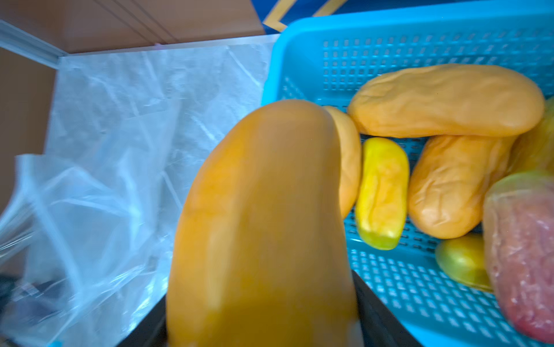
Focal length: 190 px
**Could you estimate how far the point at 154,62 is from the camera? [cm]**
Around 41.5 centimetres

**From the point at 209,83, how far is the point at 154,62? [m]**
Around 0.153 metres

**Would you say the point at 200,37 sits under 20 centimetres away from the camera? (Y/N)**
N

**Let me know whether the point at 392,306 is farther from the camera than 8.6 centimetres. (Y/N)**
Y

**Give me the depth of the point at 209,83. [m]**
Around 0.367 metres

